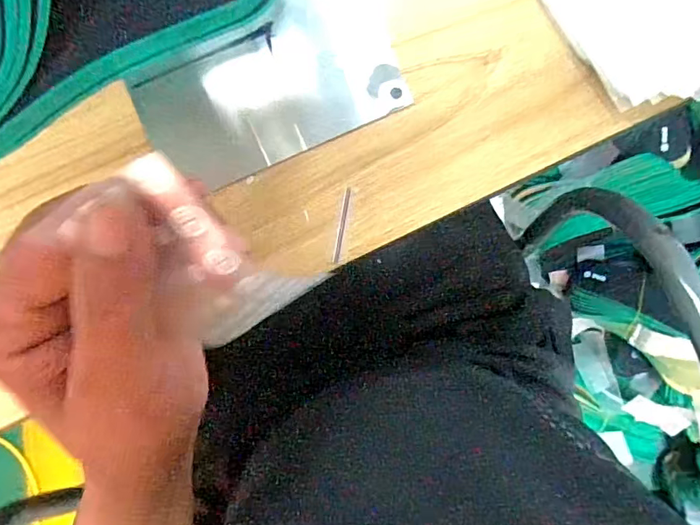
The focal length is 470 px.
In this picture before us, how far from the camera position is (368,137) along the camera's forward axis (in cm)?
26.3

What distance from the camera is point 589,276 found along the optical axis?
2.789ft

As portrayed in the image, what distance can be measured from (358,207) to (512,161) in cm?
9.3

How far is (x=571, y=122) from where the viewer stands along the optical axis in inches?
10.78

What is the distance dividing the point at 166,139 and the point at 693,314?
385 mm

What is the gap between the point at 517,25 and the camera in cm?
27.8

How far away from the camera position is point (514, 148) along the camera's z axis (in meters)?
0.273

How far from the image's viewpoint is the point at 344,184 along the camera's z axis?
0.867 feet

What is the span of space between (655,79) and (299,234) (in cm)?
22.3

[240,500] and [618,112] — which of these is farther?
[240,500]

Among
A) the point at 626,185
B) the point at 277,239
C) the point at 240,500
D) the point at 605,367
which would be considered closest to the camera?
the point at 277,239

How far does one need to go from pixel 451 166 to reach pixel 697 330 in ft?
0.777

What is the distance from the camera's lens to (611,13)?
0.955 ft

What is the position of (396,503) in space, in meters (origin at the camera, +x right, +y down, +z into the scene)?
(0.034, 0.175, 0.347)

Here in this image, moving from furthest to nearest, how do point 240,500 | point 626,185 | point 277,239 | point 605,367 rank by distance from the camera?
point 605,367
point 626,185
point 240,500
point 277,239

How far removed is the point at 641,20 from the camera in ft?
0.944

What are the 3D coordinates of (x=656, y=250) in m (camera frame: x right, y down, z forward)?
(0.231, -0.009, 0.360)

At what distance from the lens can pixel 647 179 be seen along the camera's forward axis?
760 millimetres

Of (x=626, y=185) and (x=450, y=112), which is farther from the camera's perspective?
(x=626, y=185)

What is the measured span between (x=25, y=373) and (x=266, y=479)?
22.8 cm

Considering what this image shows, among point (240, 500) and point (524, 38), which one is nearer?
point (524, 38)

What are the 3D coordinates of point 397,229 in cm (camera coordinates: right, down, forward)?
(2.7, -1.9, 26.7)

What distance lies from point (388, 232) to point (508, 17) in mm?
145
